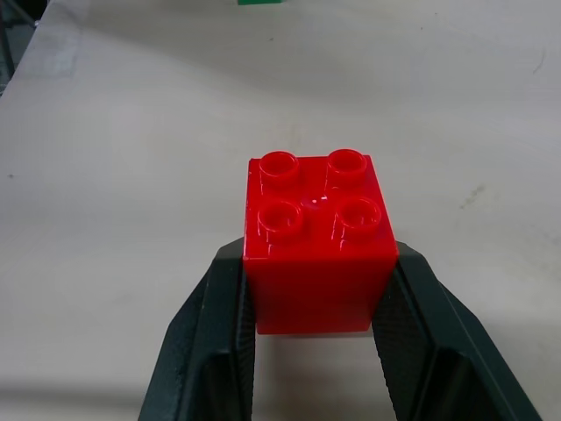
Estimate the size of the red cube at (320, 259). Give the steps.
Real size ≈ 4.5 cm
Edges: (316, 157), (323, 331)
Size in the image = √((323 − 316)² + (331 − 157)²) = 174 px
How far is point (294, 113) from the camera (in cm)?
16.9
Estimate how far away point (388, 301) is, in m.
0.074
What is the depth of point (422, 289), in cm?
6.6
